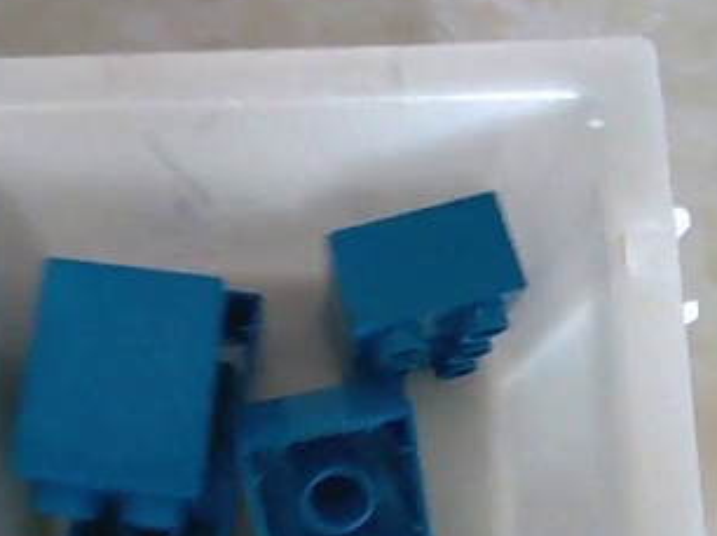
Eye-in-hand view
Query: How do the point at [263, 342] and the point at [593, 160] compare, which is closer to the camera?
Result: point at [593, 160]
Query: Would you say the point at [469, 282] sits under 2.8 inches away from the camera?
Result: no
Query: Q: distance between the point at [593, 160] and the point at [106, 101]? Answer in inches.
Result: 3
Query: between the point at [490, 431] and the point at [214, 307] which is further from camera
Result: point at [490, 431]
